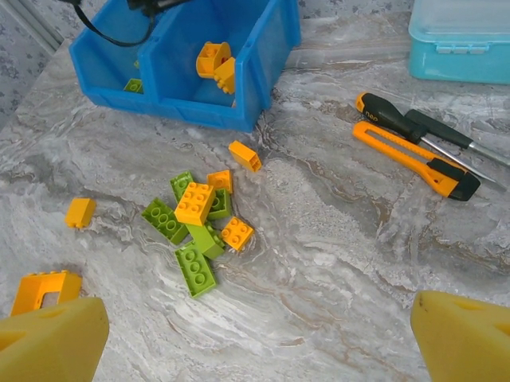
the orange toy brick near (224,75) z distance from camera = 471 mm.
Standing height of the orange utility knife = 17 mm.
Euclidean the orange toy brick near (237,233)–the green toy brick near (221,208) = 41 mm.
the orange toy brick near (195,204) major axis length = 50 mm.
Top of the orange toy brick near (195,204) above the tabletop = 55 mm.
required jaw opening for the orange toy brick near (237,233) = 32 mm.
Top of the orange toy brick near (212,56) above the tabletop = 47 mm.
